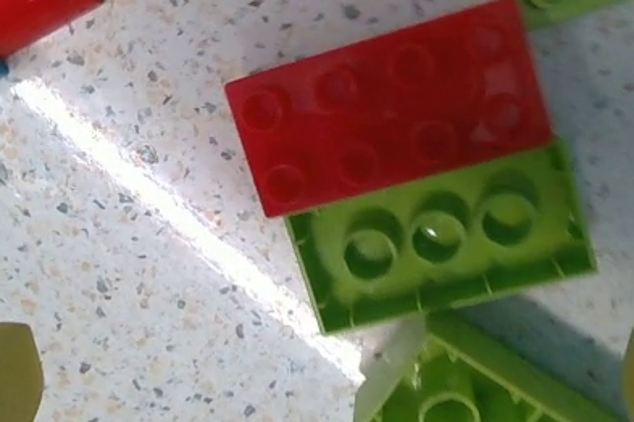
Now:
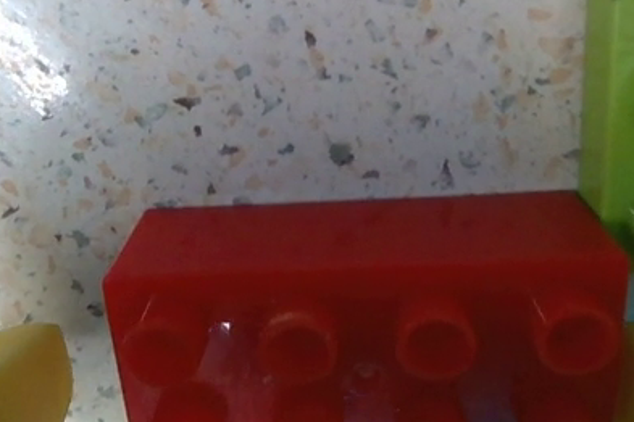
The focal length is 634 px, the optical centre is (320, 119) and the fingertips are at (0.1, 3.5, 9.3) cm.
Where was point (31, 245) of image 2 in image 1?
[182, 119]
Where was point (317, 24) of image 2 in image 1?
out of view
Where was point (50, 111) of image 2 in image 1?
[181, 29]
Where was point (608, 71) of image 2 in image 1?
out of view
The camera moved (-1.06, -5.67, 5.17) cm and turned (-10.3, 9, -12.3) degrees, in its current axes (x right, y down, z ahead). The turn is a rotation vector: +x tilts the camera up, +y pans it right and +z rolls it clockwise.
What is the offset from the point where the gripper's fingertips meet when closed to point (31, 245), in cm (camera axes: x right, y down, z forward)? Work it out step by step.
Match in image 1: (182, 119)
Lens distortion: small
With the camera's turn undone = (182, 119) rotated by (10.3, -9, 12.3) degrees = (86, -41)
Shift in y = -41 - 245 = -286 px
Pixels from centre = -41 - 119 = -160 px
Depth = (focal length · move down - pixels from centre · move ahead) / shift = (634 · (-5.67) - (-160) · 5.17) / (-286) = (-3594.78 - (-827.2)) / (-286) = -2767.58 / (-286) = 9.7 cm
Right of the camera = (x - centre x) · depth / focal length = (31 - 320) · 9.7 / 634 = -4.4 cm
Down from the camera = (y - centre y) · depth / focal length = (245 - 119) · 9.7 / 634 = 1.9 cm
From the fingertips = (right, down, depth) - fingertips = (-4.4, 1.9, 9.7) - (0.1, 3.5, 9.3) = (-4.5, -1.6, 0.4) cm
Would the fingertips close on that exact spot? maybe
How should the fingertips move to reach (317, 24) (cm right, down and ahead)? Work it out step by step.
Match in image 1: out of view, so can't triangulate
Estimated depth ≈ 8.5 cm
Right of the camera = (x - centre x) · depth / focal length = (317 - 320) · 8.5 / 634 = 0.0 cm
Down from the camera = (y - centre y) · depth / focal length = (24 - 119) · 8.5 / 634 = -1.3 cm
From the fingertips = (right, down, depth) - fingertips = (0.0, -1.3, 8.5) - (0.1, 3.5, 9.3) = (-0.1, -4.8, -0.8) cm
Would the fingertips close on that exact spot? no
